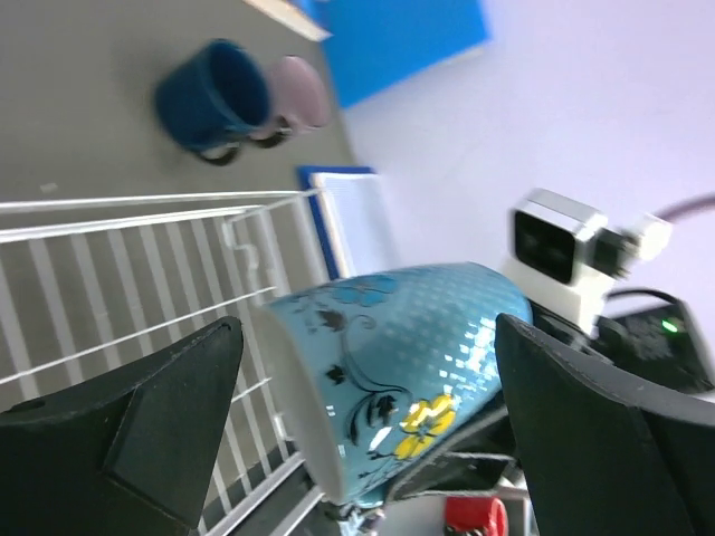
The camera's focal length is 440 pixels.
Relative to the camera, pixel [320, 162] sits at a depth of 0.683 metres.
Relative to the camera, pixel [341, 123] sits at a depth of 0.770 metres.
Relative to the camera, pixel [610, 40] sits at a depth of 0.618 metres.
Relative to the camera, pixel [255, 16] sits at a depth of 0.614 metres.
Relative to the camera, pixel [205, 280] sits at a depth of 0.444 metres.
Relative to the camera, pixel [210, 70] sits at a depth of 0.434 metres.
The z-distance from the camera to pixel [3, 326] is 0.293 metres.
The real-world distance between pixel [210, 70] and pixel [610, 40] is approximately 0.555 metres.
